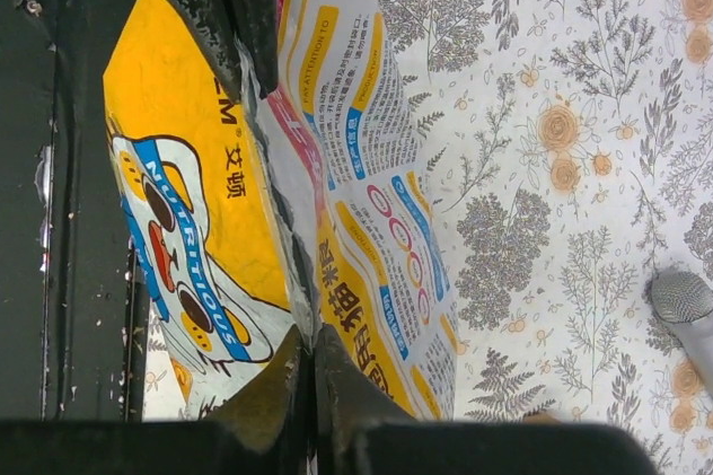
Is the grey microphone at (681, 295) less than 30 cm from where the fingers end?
No
